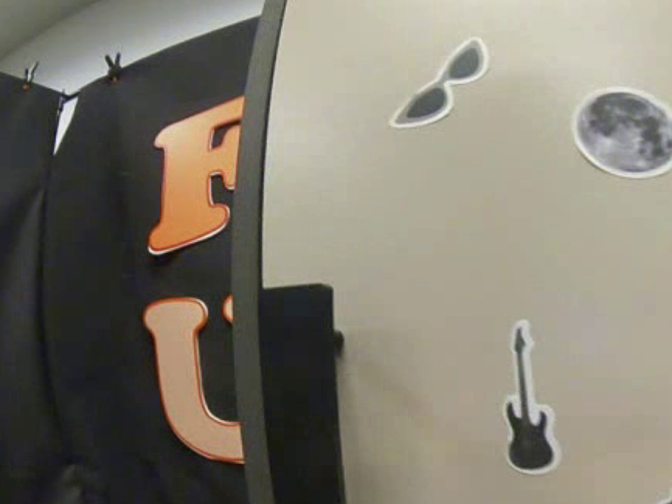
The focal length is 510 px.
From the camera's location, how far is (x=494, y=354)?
0.190m

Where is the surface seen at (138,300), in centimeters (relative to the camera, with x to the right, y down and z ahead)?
(-40.7, 9.1, 96.1)

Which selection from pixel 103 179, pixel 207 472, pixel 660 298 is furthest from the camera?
pixel 103 179

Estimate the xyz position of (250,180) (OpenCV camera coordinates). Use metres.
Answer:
(-0.039, -0.037, 0.220)

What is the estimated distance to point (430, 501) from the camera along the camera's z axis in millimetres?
186

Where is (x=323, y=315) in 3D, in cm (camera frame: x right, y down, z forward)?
(-0.5, 2.7, 18.9)

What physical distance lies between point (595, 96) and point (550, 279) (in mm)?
102

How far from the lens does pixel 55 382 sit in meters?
0.819

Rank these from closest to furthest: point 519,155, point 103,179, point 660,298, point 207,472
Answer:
point 660,298
point 519,155
point 207,472
point 103,179

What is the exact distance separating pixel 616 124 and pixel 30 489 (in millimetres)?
989

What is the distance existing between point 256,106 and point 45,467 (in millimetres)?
845

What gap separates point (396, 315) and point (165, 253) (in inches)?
32.69

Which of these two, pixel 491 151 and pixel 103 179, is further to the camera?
pixel 103 179

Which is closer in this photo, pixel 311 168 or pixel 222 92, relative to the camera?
pixel 311 168

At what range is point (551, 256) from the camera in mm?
190

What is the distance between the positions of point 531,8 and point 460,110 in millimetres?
86

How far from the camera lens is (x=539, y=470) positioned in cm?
17.1

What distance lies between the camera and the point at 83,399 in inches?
32.57

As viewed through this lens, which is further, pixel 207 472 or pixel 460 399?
pixel 207 472

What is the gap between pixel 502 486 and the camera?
0.176 metres

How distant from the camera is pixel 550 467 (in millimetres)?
169

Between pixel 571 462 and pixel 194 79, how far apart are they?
113.1 cm

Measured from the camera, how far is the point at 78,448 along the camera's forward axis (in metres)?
0.775
